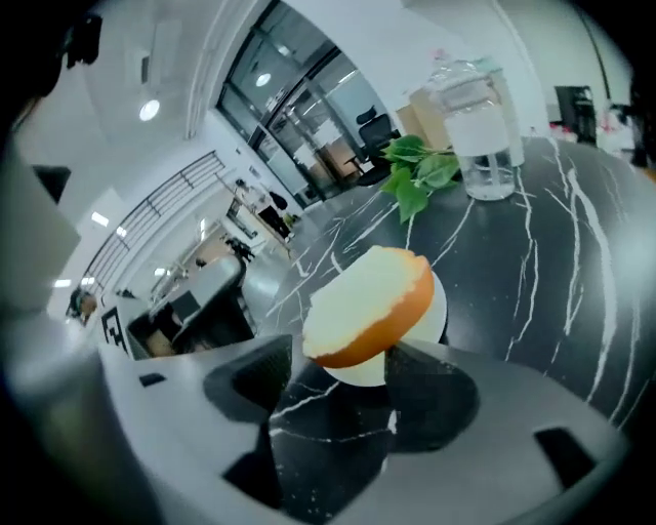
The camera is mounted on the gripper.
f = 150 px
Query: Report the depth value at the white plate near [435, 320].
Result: Depth: 4.3 inches.
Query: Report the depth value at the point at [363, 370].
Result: Depth: 4.6 inches.
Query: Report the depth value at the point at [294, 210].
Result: Depth: 168.5 inches.
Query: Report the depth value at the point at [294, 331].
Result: Depth: 8.6 inches.
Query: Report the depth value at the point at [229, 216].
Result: Depth: 176.6 inches.
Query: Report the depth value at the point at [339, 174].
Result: Depth: 133.6 inches.
